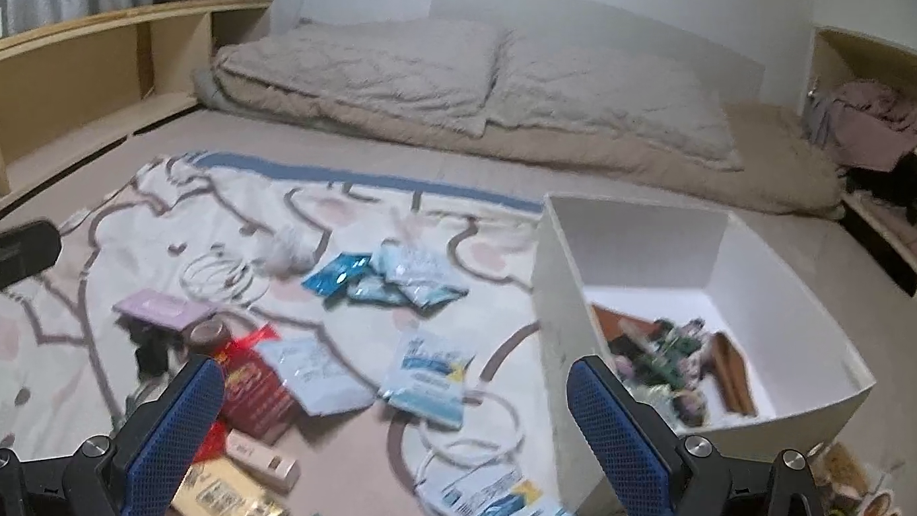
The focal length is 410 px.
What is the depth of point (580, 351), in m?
0.250
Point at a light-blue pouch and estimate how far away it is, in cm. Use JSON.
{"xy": [425, 379], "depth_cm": 30.7}
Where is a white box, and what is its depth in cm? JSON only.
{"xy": [642, 259], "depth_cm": 43.3}
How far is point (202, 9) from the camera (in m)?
0.891
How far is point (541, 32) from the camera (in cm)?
100.4
